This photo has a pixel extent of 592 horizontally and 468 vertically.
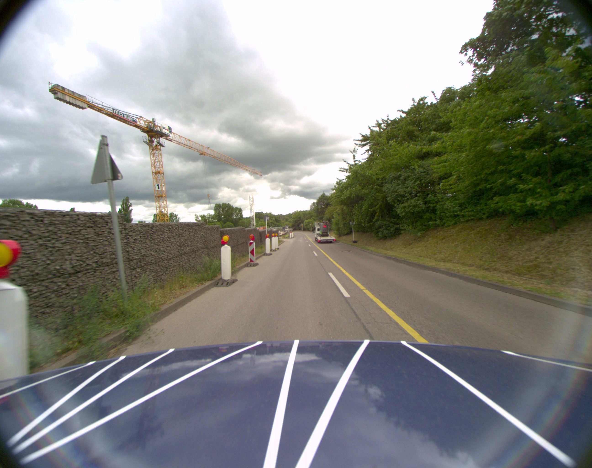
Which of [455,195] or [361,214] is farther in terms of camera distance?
[361,214]

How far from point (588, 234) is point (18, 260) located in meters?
12.0

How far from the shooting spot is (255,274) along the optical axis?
8.66m

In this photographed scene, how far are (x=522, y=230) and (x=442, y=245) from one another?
10.5 feet

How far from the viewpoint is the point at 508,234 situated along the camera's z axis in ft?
25.3

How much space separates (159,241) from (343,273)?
6.34 metres

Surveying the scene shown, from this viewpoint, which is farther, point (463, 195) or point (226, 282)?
point (463, 195)

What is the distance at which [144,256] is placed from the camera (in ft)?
16.6

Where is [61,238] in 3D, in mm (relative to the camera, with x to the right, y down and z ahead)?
(-3784, 38, 3333)

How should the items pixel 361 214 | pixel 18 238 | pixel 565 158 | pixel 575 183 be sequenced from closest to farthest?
pixel 18 238
pixel 565 158
pixel 575 183
pixel 361 214

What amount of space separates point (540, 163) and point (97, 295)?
10543 millimetres

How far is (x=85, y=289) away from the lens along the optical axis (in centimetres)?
362

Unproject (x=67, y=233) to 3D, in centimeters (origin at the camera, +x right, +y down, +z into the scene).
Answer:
(-379, -5, 344)

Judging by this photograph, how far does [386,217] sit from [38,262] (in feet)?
57.3

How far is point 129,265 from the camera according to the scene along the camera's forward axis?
4.59 m

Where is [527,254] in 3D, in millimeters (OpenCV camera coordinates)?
(7211, 557, 6516)

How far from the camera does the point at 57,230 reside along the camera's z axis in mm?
3297

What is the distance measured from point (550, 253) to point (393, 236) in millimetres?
10030

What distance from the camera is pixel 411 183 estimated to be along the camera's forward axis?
42.1 feet

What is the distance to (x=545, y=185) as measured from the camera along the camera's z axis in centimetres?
586

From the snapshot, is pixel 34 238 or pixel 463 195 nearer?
pixel 34 238

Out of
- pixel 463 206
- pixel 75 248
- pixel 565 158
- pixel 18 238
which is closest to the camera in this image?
pixel 18 238

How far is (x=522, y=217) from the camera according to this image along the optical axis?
288 inches
